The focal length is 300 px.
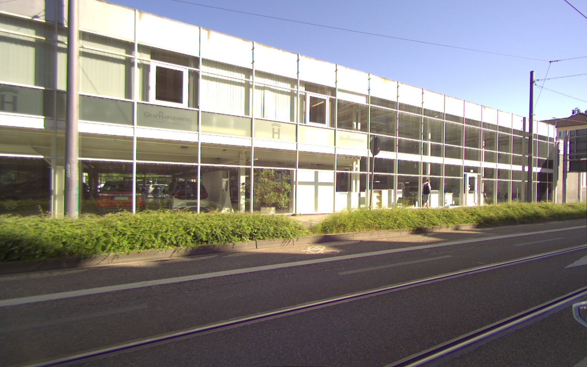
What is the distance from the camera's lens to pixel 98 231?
5.87 metres

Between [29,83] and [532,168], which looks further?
[532,168]

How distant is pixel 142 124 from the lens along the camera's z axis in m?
10.5

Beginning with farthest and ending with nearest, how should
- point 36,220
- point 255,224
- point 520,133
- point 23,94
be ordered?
point 520,133
point 23,94
point 255,224
point 36,220

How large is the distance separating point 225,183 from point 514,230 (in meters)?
11.6

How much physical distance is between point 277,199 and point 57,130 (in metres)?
8.44

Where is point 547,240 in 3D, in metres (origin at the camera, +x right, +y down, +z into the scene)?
(6.93, 1.46, 8.30)

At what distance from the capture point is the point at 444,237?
27.5 feet

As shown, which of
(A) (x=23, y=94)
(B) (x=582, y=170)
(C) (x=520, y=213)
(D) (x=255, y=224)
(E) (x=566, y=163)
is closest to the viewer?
(D) (x=255, y=224)

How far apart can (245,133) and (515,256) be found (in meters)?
9.68

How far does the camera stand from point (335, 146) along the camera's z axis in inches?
582

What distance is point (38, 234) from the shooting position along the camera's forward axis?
5.40 m

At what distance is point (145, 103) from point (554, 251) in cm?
1252

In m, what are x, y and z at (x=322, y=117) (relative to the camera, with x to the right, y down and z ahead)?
(1.30, -3.20, 14.64)

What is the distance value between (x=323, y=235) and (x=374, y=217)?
213cm

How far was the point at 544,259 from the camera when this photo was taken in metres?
6.19

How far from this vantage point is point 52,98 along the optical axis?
9176 mm

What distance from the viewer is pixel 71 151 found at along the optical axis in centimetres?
908

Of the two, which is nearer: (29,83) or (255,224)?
(255,224)

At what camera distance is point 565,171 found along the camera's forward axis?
2956 centimetres

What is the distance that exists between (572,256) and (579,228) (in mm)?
6239

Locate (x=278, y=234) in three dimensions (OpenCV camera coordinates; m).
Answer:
(-0.43, 1.19, 7.63)
